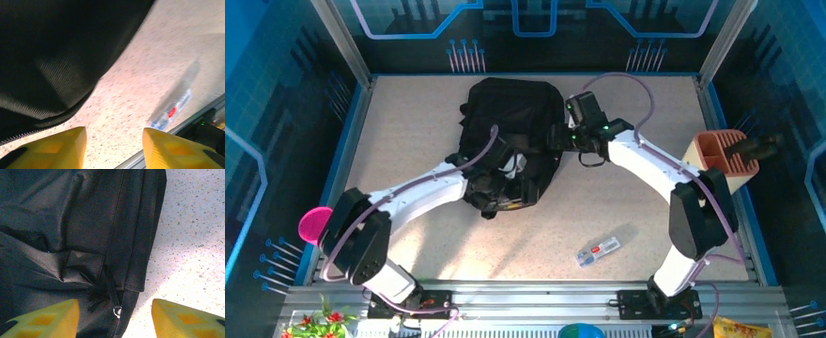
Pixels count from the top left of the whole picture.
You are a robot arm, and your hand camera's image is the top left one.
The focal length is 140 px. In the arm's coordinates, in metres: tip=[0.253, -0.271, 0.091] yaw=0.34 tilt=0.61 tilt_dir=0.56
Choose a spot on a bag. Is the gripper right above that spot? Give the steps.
Bag: pixel (52, 52)
Spot straight below the gripper: (73, 92)
Error right in the image ≈ -0.019 m
Error up in the image ≈ 0.049 m
Image right, in the arm's axes = (cos(yaw), sin(yaw)) = (cos(0.34), sin(0.34)) = (0.943, 0.333)
Image up, in the arm's axes = (-sin(yaw), cos(yaw)) = (-0.333, 0.943)
Move = error right × image right + error up × image up = -0.019 × (0.943, 0.333) + 0.049 × (-0.333, 0.943) = (-0.034, 0.040) m
Goal = tip + move = (0.253, -0.271) + (-0.034, 0.040) = (0.219, -0.231) m
Length of the move = √((-0.034)² + 0.040²) = 0.052 m
Lined up (within 0.02 m)? 0.052 ≥ 0.02, so no
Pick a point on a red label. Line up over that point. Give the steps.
Red label: pixel (171, 113)
Spot straight below the gripper: (73, 92)
Error right in the image ≈ 0.183 m
Error up in the image ≈ -0.083 m
Image right, in the arm's axes = (cos(yaw), sin(yaw)) = (cos(0.34), sin(0.34)) = (0.943, 0.333)
Image up, in the arm's axes = (-sin(yaw), cos(yaw)) = (-0.333, 0.943)
Move = error right × image right + error up × image up = 0.183 × (0.943, 0.333) + (-0.083) × (-0.333, 0.943) = (0.200, -0.017) m
Goal = tip + move = (0.253, -0.271) + (0.200, -0.017) = (0.453, -0.288) m
Length of the move = √(0.200² + (-0.017)²) = 0.201 m
Lined up before moving (within 0.02 m)? 0.201 ≥ 0.02, so no
